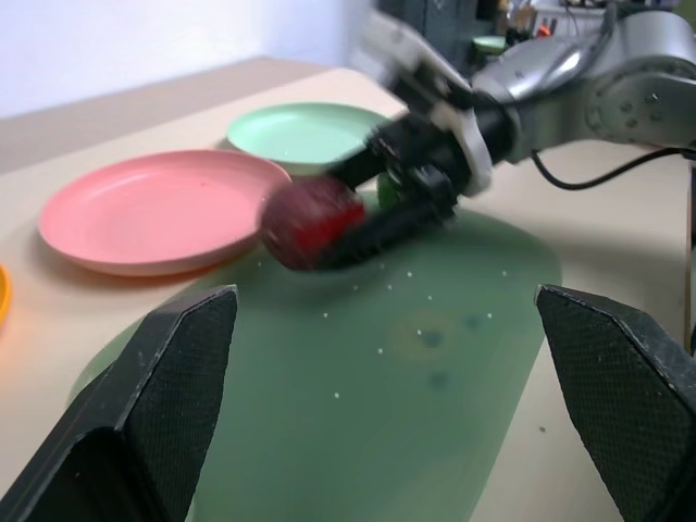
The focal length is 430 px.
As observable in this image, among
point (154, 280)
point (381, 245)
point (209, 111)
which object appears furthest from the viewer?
point (209, 111)

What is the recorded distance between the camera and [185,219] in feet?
1.170

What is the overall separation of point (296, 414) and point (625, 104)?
269 millimetres

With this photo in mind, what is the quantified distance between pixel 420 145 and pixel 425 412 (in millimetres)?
154

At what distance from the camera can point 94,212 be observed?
1.178 feet

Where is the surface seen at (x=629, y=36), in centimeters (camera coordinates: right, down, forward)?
(17.4, -14.1, 26.3)

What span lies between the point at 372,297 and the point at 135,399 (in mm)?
225

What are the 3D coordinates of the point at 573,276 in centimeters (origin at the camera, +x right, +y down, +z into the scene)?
(15.9, 1.0, 30.2)

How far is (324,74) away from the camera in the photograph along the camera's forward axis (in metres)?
0.804

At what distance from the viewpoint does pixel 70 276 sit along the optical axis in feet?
0.976

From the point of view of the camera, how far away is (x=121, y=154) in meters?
0.481

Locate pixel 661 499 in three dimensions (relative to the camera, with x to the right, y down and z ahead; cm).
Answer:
(4.6, 3.5, 6.2)

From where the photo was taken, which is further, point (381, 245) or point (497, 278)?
point (497, 278)

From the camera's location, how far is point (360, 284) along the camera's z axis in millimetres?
289

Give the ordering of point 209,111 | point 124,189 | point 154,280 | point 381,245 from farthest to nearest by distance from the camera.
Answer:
1. point 209,111
2. point 124,189
3. point 154,280
4. point 381,245

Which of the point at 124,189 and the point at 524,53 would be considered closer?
the point at 524,53

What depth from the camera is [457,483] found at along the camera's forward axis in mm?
184

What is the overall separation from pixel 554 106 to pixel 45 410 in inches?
13.37

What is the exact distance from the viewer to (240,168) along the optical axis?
1.361 feet

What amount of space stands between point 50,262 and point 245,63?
69.4 centimetres

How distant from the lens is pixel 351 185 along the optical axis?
299mm

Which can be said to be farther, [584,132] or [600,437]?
[584,132]

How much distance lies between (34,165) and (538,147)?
496 millimetres
